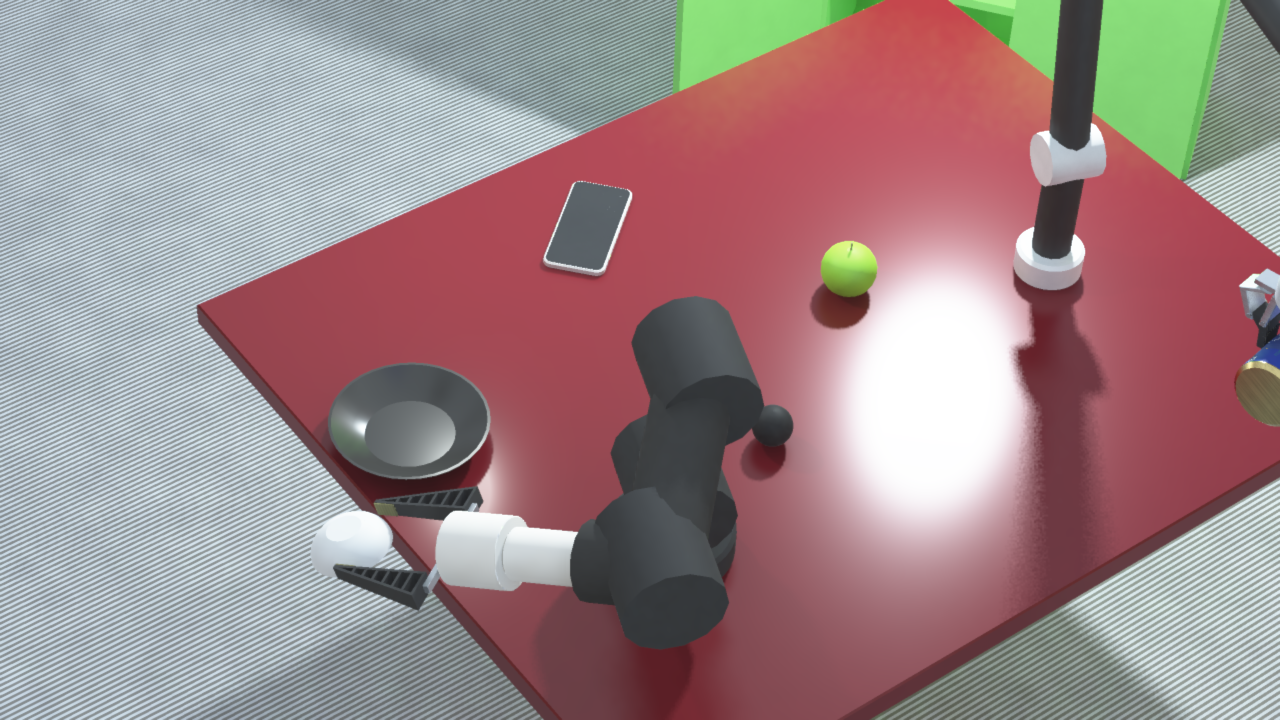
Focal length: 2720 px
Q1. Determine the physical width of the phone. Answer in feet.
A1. About 0.2 feet, judging by the image.

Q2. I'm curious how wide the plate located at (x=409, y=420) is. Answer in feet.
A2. I'd put it at 0.5 feet.

